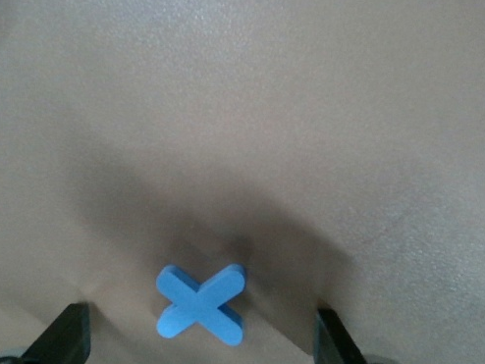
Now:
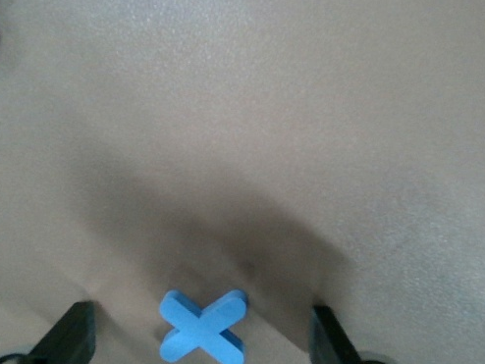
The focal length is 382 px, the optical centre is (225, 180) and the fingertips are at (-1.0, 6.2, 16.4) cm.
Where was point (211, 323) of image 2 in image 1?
[209, 297]
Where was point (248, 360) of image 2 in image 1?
[248, 341]
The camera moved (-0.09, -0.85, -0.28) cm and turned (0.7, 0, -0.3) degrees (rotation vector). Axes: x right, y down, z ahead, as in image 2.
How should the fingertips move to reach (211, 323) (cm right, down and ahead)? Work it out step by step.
Same point in image 1: (209, 297)
Lens distortion: small
Without the rotation = (209, 297) rotated by (-0.7, 0, 0.3) degrees = (208, 302)
Shift in y = 302 - 323 = -21 px
Pixels from centre = 302 - 180 = 122 px
Depth = (focal length * move down - pixels from centre * move ahead) / shift = (382 * (-0.85) - 122 * (-0.28)) / (-21) = (-324.7 - (-34.16)) / (-21) = -290.54 / (-21) = 13.8 cm
Right of the camera = (x - centre x) * depth / focal length = (211 - 225) * 13.8 / 382 = -0.5 cm
Down from the camera = (y - centre y) * depth / focal length = (323 - 180) * 13.8 / 382 = 5.2 cm
Offset = (right, down, depth) - fingertips = (-0.5, 5.2, 13.8) - (-1.0, 6.2, 16.4) = (0.5, -1.0, -2.6) cm
Is that point where the fingertips would close? maybe
